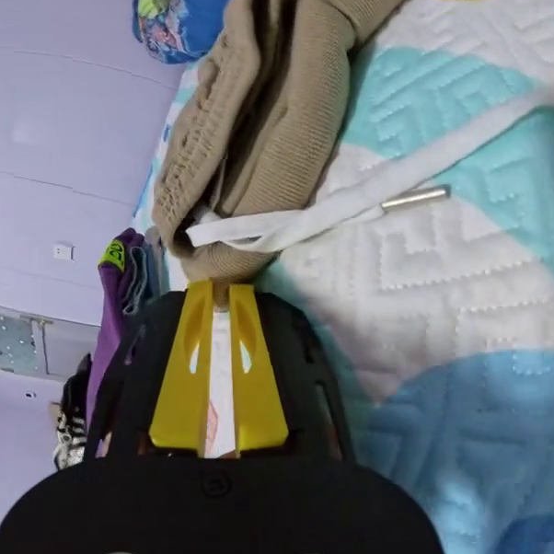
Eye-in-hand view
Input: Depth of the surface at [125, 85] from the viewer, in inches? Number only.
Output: 29.1
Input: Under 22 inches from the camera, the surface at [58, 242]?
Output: no
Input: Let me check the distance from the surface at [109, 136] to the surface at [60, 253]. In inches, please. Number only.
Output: 26.5
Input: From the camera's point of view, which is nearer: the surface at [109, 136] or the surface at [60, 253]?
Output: surface at [109, 136]
